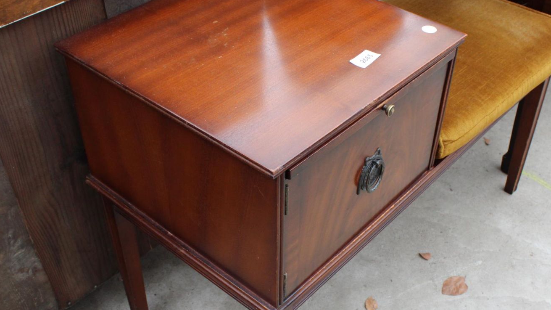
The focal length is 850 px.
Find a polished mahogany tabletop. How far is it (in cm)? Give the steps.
Pixel: (261, 58)
Edges: (61, 48), (461, 38)
Apparent size = √((461 − 61)² + (48 − 38)²) = 400 px
True size ≈ 64.4 cm
Distance = focal length × true size ÷ apparent size = 850 × 64.4 ÷ 400 = 136.9 cm
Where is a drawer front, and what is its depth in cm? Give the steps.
Pixel: (343, 169)
Edges: (283, 297), (449, 63)
Apparent size = √((449 − 283)² + (297 − 63)²) = 287 px
True size ≈ 46.4 cm
Distance = focal length × true size ÷ apparent size = 850 × 46.4 ÷ 287 = 137.4 cm
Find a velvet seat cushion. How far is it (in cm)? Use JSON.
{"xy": [488, 52], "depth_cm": 180.9}
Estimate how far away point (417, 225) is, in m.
2.19
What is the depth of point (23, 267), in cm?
164.3
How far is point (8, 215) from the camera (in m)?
1.56
